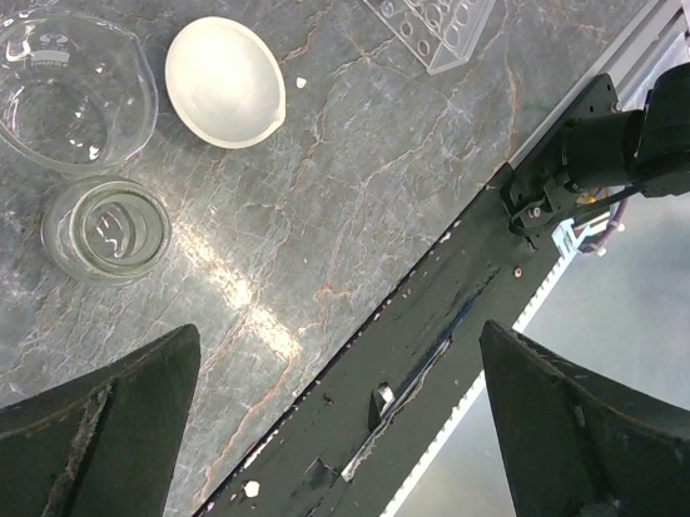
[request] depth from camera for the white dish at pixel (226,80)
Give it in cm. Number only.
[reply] 26.6
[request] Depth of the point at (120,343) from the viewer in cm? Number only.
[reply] 25.0
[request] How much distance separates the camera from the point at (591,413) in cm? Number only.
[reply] 8.2
